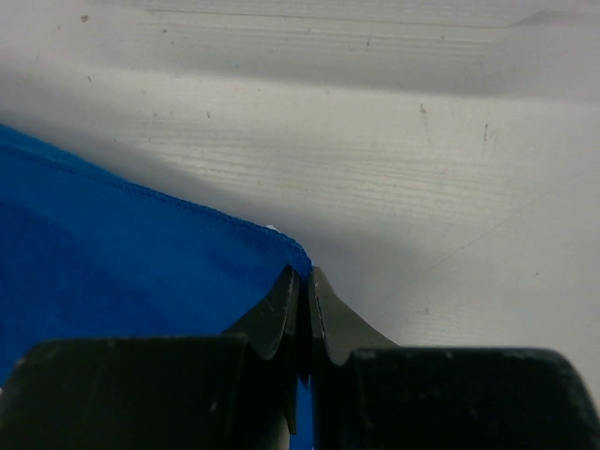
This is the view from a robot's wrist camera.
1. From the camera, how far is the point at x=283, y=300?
~0.104m.
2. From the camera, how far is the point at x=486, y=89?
~0.237m.
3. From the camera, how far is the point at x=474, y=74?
~0.238m.
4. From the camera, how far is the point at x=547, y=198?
~0.233m.
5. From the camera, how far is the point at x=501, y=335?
~0.243m.
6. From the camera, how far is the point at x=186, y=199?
~0.279m.
